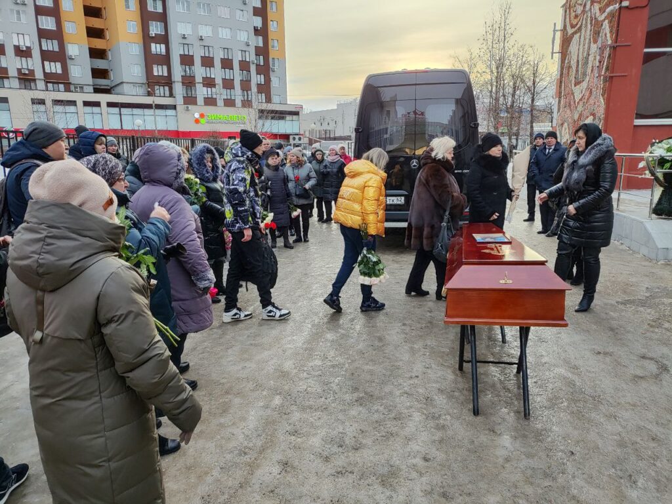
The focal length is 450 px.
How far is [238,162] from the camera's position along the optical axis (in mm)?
4590

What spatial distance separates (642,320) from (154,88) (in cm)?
5793

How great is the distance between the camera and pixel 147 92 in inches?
2095

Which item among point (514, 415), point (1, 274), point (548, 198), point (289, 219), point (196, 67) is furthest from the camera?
point (196, 67)

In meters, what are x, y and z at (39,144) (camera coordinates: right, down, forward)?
(-2.19, -0.80, 3.36)

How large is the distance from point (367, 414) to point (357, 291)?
294cm

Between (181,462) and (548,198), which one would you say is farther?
(548,198)

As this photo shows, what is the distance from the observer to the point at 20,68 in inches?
1836

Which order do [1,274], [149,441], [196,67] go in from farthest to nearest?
[196,67] → [1,274] → [149,441]

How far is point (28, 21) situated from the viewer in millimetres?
46688

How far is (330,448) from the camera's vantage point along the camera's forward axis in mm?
2846

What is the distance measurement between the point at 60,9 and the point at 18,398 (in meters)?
59.3

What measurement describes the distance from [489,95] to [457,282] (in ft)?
72.6

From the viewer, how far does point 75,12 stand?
50.2 metres

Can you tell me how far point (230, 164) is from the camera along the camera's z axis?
15.1 ft

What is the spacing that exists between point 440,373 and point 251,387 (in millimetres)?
1564

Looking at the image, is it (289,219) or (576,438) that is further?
(289,219)

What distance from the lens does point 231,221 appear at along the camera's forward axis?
465 centimetres

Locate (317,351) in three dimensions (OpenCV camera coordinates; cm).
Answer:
(-18, 94, 427)

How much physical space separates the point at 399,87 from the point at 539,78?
19.9 meters

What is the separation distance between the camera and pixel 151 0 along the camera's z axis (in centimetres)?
5222

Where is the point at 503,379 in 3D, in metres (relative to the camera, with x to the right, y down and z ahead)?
(1.35, 1.03, 3.67)
